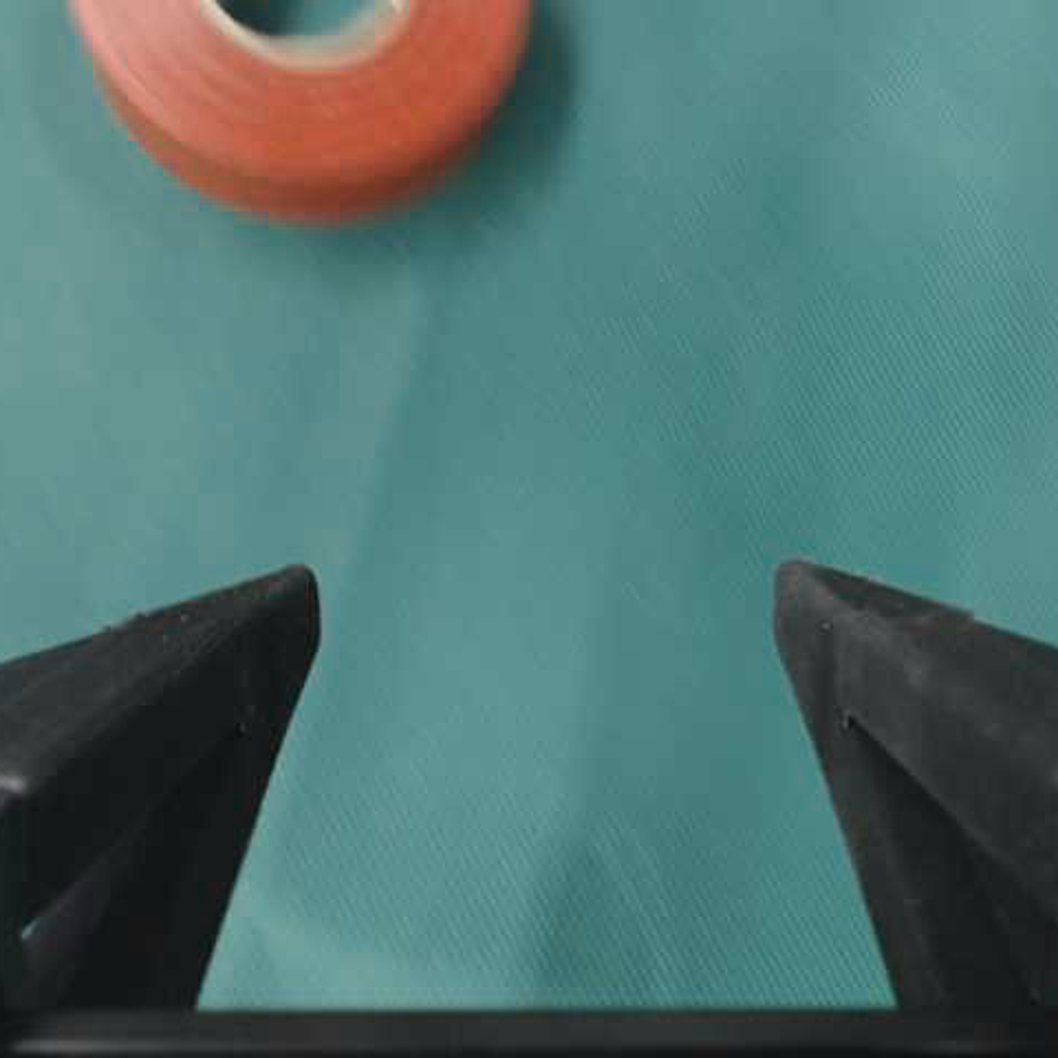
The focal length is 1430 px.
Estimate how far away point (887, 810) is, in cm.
12.7
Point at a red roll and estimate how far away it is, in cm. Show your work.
Position in the image: (333, 126)
Edge pixels: (117, 110), (492, 110)
Apparent size = 492 − 117 = 375 px
Physical size ≈ 5.9 cm
Distance from the camera = focal length × physical size ÷ apparent size = 1430 × 5.9 ÷ 375 = 22.5 cm
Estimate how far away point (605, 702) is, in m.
0.234
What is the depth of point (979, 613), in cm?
24.6
